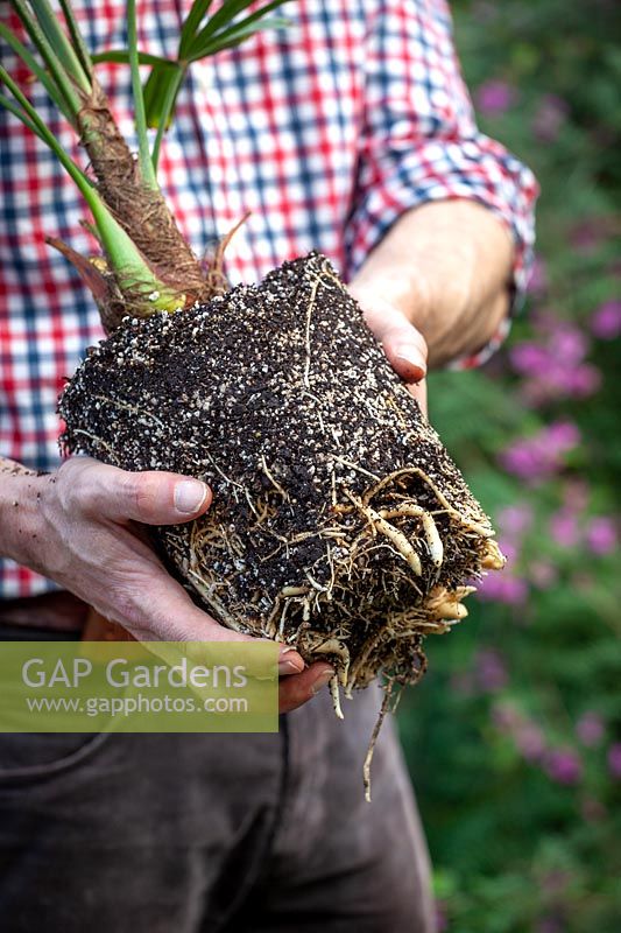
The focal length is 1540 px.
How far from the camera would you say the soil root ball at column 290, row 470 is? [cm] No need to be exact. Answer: 66 cm
